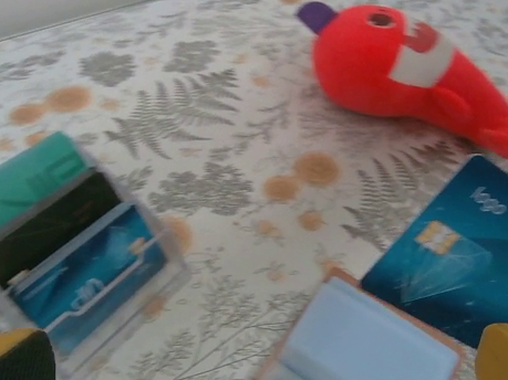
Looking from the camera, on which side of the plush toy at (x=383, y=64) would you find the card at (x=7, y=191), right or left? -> left
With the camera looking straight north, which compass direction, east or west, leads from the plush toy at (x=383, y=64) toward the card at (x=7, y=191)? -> west
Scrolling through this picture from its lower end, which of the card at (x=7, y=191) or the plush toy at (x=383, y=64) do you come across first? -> the card
